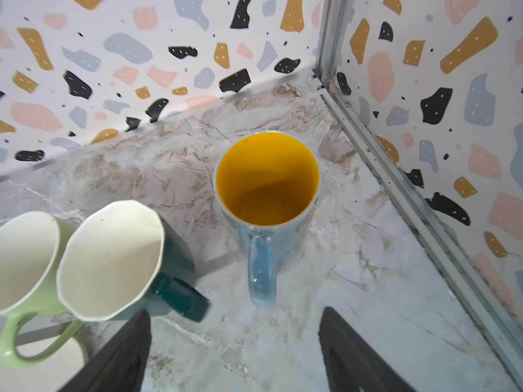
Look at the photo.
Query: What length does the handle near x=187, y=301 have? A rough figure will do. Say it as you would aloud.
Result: Forty-four millimetres.
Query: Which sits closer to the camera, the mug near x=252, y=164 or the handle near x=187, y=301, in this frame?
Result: The handle.
